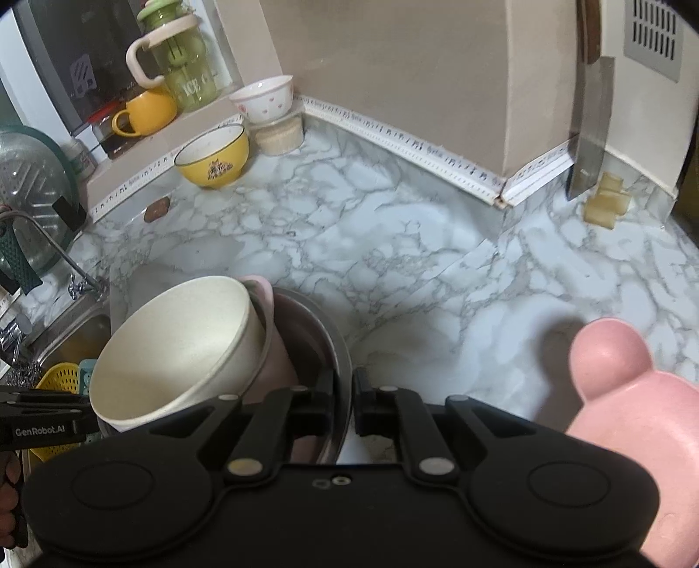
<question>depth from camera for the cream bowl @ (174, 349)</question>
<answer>That's 18.0 cm.</answer>
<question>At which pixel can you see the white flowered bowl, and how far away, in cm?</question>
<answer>(261, 101), 42.9 cm</answer>
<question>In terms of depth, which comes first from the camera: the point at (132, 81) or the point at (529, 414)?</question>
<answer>Looks like the point at (529, 414).</answer>
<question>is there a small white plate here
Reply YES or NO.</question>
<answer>NO</answer>
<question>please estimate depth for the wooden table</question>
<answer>This photo doesn't show any wooden table.</answer>
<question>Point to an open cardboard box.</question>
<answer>I can't answer that: there isn't an open cardboard box in the photo.</answer>
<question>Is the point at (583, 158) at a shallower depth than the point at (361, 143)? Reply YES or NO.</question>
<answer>YES</answer>
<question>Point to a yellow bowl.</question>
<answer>(214, 159)</answer>
